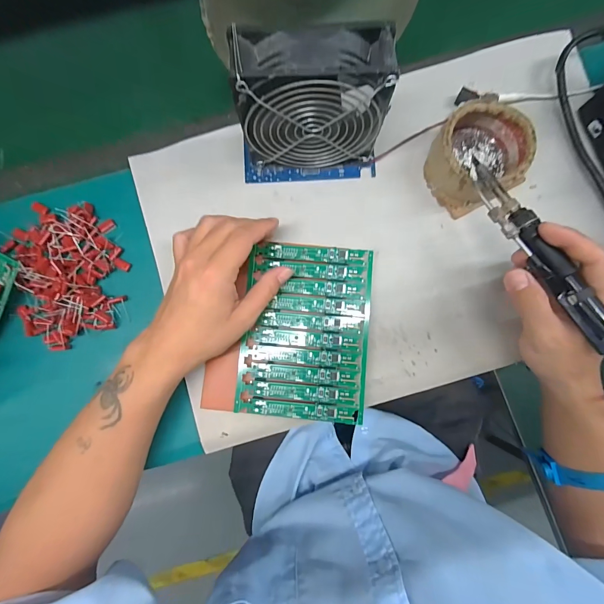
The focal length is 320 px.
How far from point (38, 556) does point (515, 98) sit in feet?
1.94

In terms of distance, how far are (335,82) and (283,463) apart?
0.45 m

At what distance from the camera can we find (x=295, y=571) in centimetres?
31.4

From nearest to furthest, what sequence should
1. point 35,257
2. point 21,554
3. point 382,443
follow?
point 21,554
point 35,257
point 382,443

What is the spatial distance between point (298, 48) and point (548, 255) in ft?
0.80

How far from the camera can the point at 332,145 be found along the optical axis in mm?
299

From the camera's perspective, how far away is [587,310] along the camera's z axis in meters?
0.24

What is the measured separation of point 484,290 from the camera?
32.0 cm

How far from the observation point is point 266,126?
0.893ft

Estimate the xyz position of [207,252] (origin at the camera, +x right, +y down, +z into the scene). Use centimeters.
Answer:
(-7.8, -4.1, 26.6)

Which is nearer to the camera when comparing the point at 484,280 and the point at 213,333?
the point at 213,333

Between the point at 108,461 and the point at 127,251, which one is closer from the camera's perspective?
the point at 108,461

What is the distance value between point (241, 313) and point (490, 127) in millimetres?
310

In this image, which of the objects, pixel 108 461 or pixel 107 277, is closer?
pixel 108 461

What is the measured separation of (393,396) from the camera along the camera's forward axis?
0.32 meters

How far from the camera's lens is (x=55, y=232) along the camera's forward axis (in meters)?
0.32

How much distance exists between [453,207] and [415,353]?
155 mm

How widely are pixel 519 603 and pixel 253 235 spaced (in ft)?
1.11

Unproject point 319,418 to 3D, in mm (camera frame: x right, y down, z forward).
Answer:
(16, 109, 301)

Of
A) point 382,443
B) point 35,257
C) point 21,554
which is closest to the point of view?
point 21,554

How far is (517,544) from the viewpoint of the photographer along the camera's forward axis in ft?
0.92

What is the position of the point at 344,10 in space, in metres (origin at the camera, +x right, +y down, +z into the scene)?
(0.041, -0.283, 0.314)

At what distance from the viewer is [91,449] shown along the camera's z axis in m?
0.26
